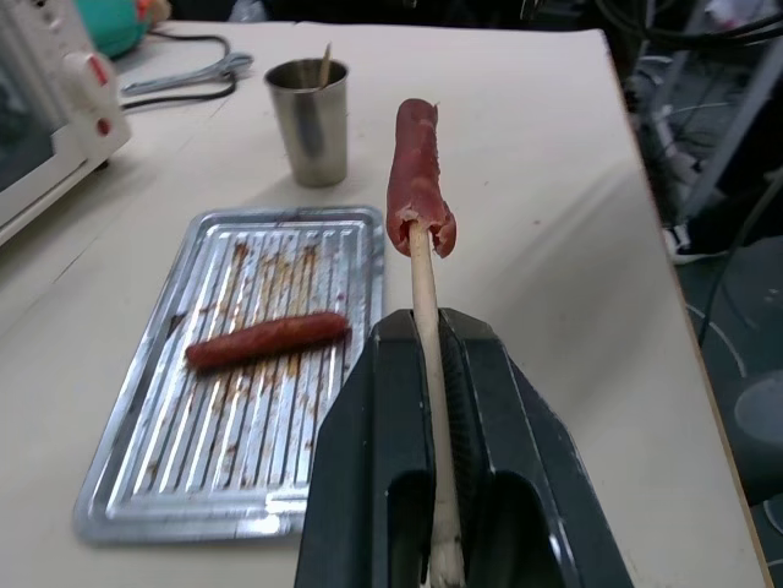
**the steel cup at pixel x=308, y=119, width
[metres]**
Maybe 0.052m.

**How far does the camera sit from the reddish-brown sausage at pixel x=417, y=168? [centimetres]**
The depth is 14.0cm.

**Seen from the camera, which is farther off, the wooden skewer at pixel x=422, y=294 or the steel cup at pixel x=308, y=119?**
The steel cup is farther.

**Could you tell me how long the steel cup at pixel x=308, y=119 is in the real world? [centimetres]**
Around 9.7cm long.

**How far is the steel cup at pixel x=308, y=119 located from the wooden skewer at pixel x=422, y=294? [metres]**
Roughly 0.280m in a straight line.

